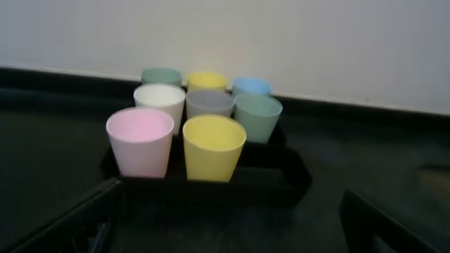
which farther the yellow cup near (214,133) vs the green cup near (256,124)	the green cup
